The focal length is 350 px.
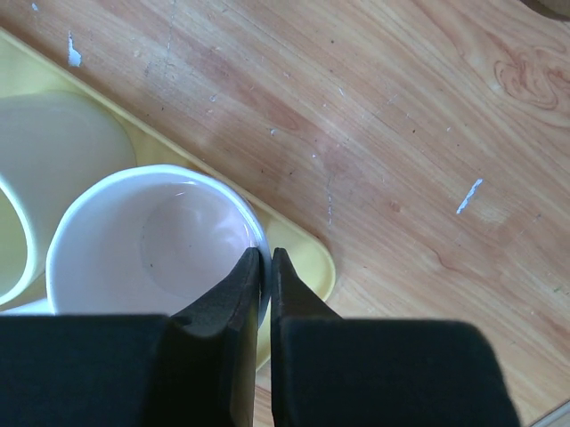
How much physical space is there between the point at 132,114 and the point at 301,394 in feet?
0.696

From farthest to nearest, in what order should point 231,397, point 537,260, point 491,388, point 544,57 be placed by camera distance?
point 537,260, point 544,57, point 231,397, point 491,388

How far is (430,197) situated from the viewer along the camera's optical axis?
224 mm

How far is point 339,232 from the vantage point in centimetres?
23.5

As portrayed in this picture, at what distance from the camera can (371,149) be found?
0.694 ft

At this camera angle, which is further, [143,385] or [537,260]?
[537,260]

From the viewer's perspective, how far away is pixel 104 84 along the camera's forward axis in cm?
20.0

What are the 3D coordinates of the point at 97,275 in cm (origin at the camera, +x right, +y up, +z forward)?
(-8.4, -2.9, 15.7)

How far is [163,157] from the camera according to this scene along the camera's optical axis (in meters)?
0.214

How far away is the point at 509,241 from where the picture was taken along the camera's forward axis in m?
0.235

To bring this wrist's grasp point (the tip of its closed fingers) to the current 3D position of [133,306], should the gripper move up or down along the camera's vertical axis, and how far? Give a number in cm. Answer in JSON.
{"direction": "down", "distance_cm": 2.8}

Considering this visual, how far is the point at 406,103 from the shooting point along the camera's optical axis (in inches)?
7.89

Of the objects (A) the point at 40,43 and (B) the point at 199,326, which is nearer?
(B) the point at 199,326

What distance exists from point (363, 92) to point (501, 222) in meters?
0.129

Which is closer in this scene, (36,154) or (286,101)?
(36,154)

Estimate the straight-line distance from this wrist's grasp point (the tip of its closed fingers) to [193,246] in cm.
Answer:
7.0

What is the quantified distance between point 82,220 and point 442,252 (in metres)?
0.218

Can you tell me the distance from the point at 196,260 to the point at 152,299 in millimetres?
33

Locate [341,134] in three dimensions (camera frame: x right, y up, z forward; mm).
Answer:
(36, 46, 209)

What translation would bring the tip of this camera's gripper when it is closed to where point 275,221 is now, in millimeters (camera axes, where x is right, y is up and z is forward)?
(2, 13, 80)

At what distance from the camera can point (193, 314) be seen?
3.07 inches

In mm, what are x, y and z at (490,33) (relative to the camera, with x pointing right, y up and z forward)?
(112, 96, 185)

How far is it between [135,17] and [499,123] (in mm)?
215

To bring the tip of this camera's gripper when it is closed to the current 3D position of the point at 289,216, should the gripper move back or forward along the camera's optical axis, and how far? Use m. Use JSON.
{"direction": "forward", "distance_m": 0.082}

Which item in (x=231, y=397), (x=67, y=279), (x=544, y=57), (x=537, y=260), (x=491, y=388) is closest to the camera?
(x=491, y=388)

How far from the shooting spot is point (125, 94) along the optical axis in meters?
0.202
